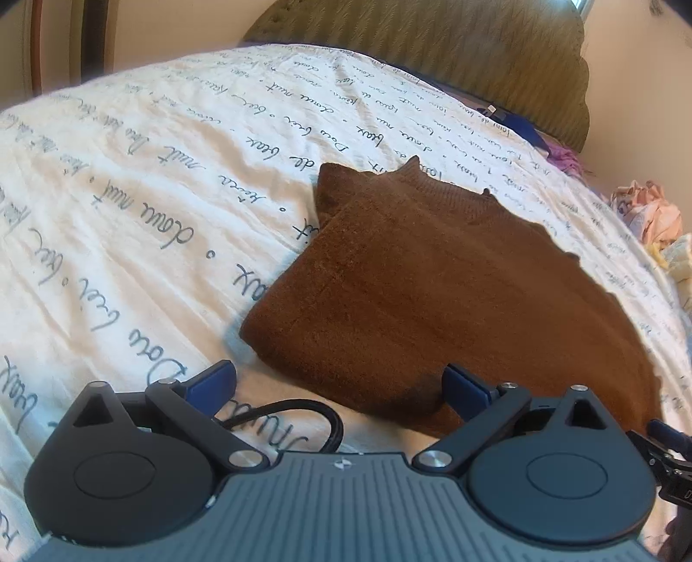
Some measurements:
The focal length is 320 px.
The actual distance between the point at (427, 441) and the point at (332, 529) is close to eleven centimetres.
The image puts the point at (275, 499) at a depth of five centimetres.
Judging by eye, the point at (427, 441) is fourteen centimetres from the camera.
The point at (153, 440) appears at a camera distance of six centimetres.
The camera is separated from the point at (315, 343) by fifteen centimetres.
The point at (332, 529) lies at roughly four centimetres from the camera.
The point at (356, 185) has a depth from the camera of twenty-two centimetres.
